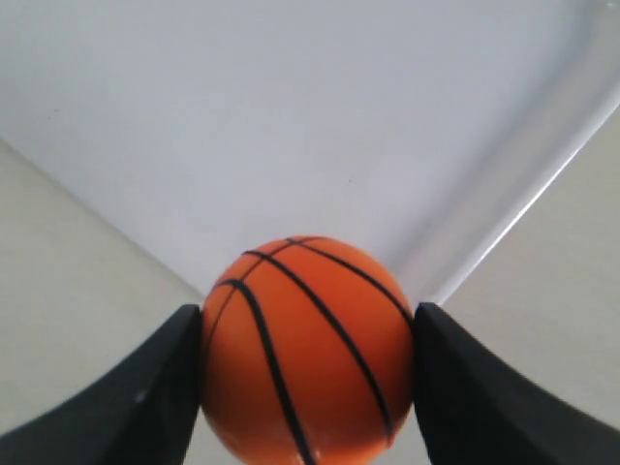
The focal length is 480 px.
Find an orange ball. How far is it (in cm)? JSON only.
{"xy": [308, 339], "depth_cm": 9.7}
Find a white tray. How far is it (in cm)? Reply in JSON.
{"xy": [394, 128], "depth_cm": 18.8}
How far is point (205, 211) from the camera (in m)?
0.199
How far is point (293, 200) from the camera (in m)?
0.195
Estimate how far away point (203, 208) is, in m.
0.199
